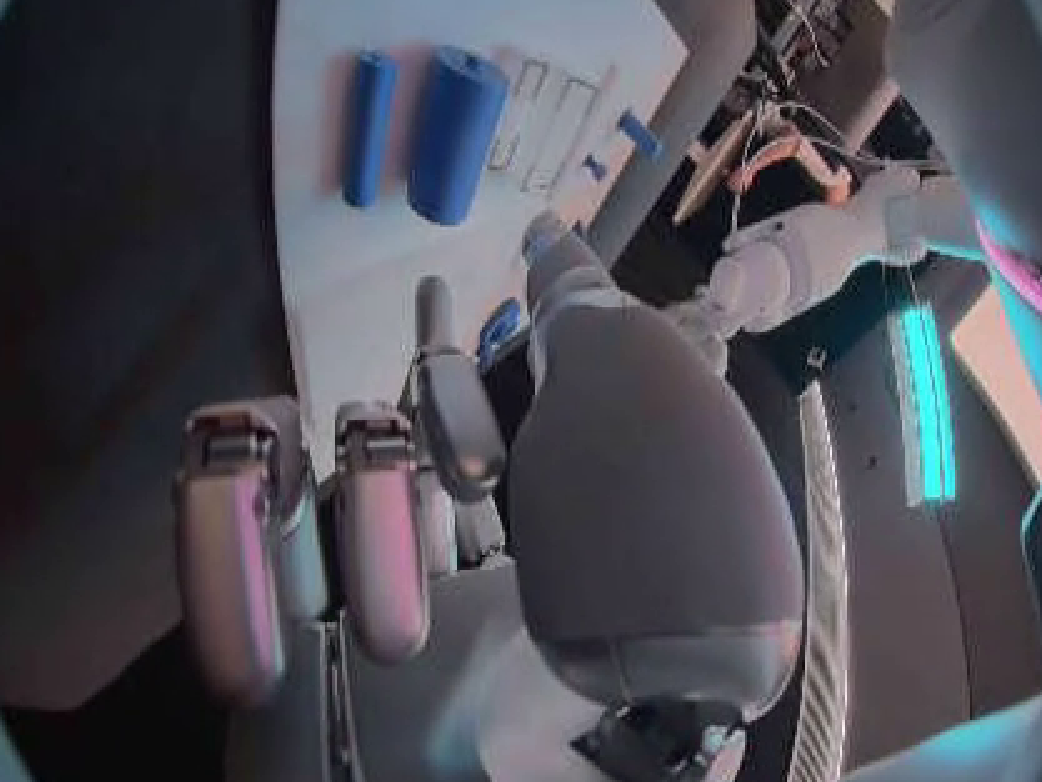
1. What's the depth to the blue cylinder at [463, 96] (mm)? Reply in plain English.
Along the camera's viewing axis, the blue cylinder at [463, 96] is 112 mm out.
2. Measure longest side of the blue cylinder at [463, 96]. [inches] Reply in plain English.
At full length, the blue cylinder at [463, 96] measures close to 2.4 in.
